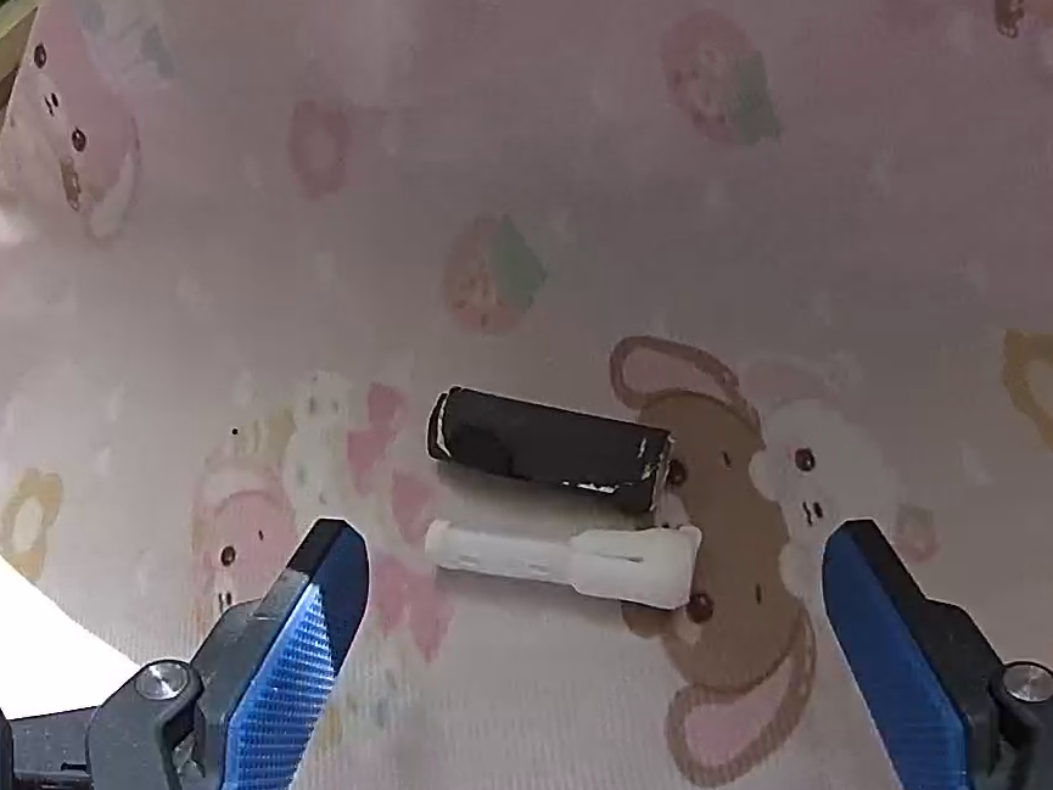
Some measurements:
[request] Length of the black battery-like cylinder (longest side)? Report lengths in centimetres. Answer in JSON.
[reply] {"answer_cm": 5.1}
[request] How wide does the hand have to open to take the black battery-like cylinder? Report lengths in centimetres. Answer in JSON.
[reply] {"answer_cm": 1.7}
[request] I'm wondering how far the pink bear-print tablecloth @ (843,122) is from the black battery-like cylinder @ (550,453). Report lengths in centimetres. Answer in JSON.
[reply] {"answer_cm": 9.6}
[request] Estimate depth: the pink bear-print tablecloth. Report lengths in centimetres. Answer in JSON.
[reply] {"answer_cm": 15.5}
